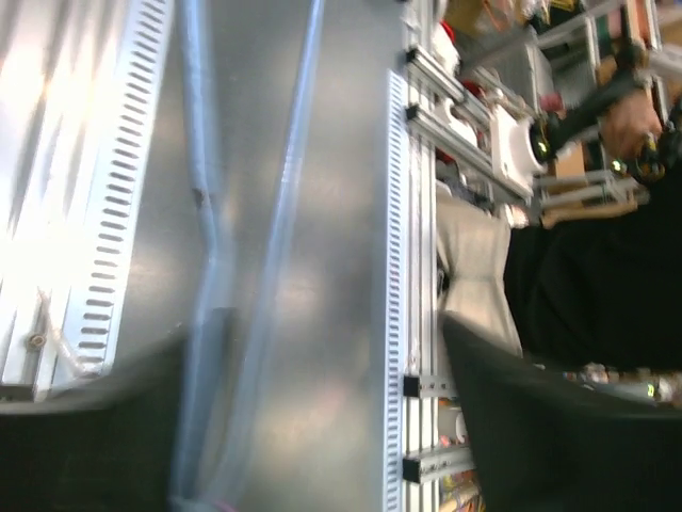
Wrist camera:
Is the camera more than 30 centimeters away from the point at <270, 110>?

Yes

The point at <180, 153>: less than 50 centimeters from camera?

Yes

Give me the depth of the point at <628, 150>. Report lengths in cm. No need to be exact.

About 75 centimeters

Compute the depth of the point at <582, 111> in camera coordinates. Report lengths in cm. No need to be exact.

About 79 centimeters

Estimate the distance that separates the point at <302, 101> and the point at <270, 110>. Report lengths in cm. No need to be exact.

About 6 centimeters

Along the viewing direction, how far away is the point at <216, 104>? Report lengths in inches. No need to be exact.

About 17 inches

